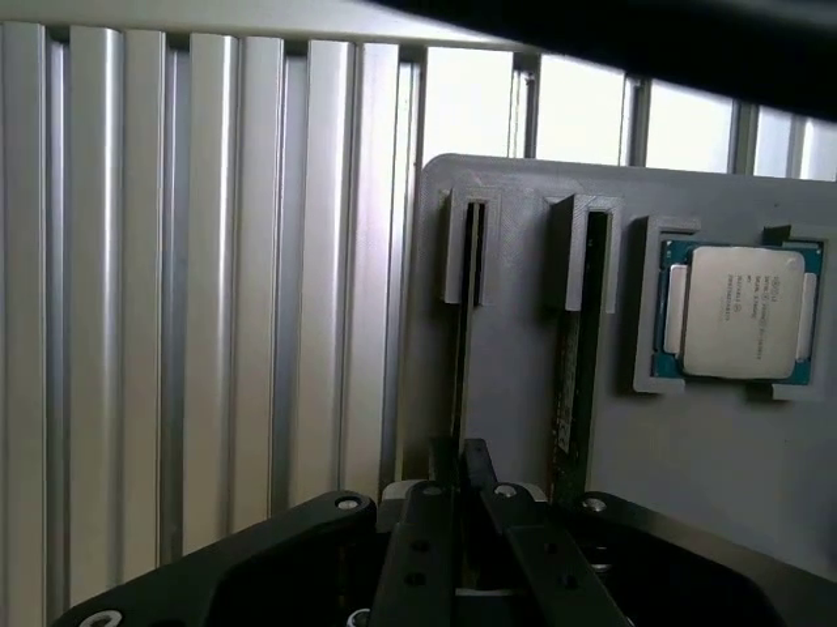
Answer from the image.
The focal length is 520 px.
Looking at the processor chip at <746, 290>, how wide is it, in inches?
Approx. 1.5 inches.
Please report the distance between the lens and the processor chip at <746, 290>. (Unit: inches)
Approx. 6.4 inches.
